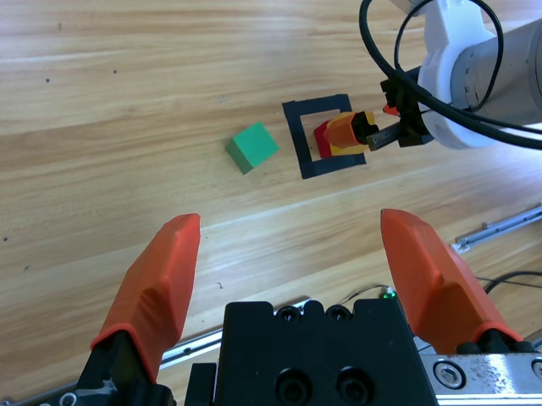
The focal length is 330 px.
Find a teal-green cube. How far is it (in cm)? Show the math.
Location: (251, 147)
Endpoints: (234, 159), (269, 134)
Size in the image = √((269 - 234)² + (159 - 134)²) = 43 px
Actual size ≈ 5.0 cm
Depth = focal length · actual size / size in the image = 330 · 5.0 / 43 = 38.4 cm
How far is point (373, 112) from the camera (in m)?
0.478
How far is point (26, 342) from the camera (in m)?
0.315
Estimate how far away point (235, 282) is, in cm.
38.7
